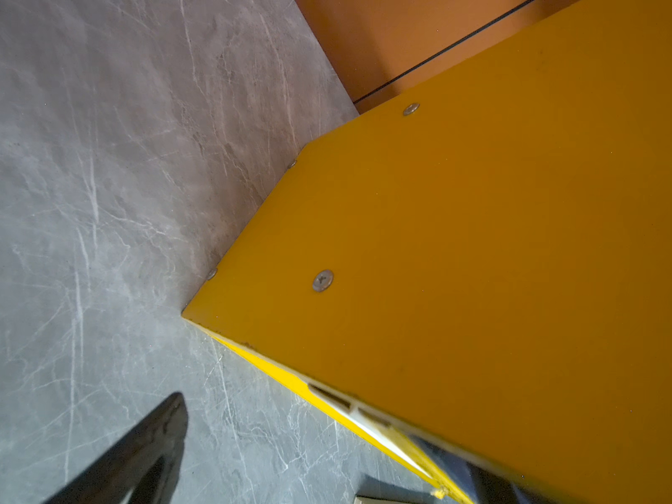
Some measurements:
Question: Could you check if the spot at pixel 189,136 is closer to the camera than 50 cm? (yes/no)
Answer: yes

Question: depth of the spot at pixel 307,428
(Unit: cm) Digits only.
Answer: 29.0

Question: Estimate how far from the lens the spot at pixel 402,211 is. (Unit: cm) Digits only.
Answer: 12.4

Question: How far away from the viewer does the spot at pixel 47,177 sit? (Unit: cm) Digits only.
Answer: 16.1

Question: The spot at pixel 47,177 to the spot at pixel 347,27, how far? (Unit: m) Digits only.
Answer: 0.299

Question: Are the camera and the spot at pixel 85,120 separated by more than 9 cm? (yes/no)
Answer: yes

